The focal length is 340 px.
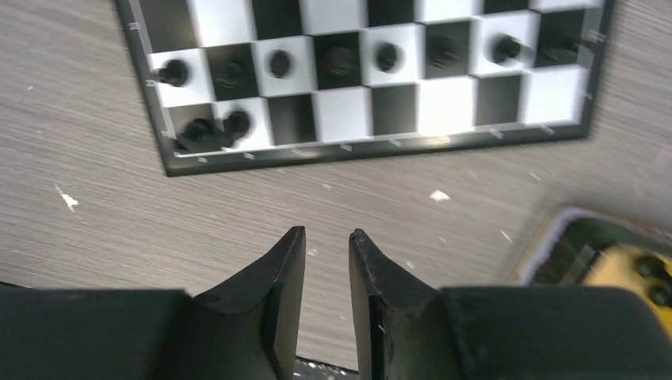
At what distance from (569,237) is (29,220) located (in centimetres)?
40.3

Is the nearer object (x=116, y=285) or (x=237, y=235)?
(x=237, y=235)

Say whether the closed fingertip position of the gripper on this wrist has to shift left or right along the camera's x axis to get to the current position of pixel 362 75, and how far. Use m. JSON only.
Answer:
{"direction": "right", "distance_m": 0.021}

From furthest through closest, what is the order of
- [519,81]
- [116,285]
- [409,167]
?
[116,285]
[409,167]
[519,81]

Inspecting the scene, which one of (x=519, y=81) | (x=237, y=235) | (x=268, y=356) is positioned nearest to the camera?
(x=268, y=356)

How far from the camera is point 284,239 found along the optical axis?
0.419 ft

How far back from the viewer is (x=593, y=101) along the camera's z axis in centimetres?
20.6

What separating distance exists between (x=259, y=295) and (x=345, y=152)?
15.7 cm

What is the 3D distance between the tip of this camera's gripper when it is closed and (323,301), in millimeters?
160

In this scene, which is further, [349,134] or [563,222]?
[563,222]

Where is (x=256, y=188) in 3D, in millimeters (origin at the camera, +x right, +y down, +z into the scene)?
(-55, -5, 251)

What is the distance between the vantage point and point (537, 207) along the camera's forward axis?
0.252 metres

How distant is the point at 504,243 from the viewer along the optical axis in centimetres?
26.5

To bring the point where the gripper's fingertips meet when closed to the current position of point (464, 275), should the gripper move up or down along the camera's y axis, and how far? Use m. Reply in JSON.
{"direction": "down", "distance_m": 0.048}

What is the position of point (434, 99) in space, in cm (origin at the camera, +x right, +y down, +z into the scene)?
(6.2, -5.7, 20.7)

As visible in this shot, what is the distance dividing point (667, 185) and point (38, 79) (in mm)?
440

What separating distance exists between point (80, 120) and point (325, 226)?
0.614 ft

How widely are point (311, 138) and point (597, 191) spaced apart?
210mm

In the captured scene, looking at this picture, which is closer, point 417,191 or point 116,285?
point 417,191

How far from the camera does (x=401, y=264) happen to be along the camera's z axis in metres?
0.275

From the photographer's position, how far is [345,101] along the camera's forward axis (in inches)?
8.22

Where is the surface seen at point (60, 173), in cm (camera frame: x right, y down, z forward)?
(-20.1, -1.5, 25.1)

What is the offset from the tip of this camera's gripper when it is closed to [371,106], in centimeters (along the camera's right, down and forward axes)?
(2.7, -7.2, 6.0)

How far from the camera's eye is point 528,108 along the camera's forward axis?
0.682 feet

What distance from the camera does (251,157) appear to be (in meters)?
0.225

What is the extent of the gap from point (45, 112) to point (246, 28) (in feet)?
0.518

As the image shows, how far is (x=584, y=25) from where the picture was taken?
18.9cm
